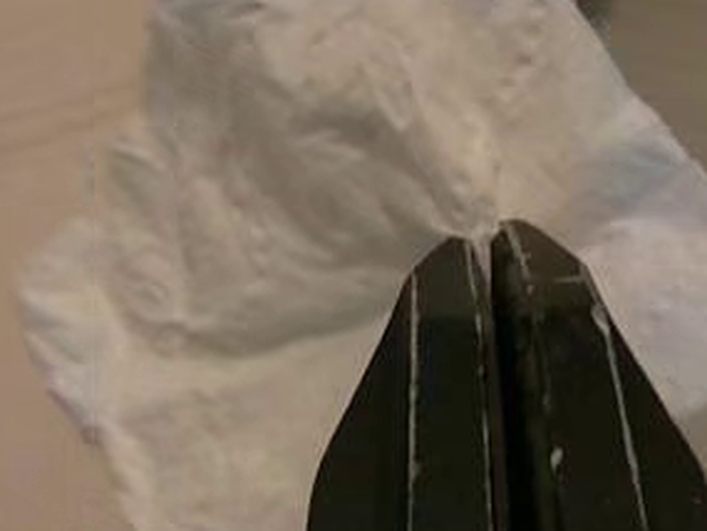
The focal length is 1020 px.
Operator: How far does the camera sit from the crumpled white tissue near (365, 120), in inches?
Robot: approximately 5 in
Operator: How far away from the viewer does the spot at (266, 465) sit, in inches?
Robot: approximately 5 in
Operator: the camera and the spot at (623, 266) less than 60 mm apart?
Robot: no
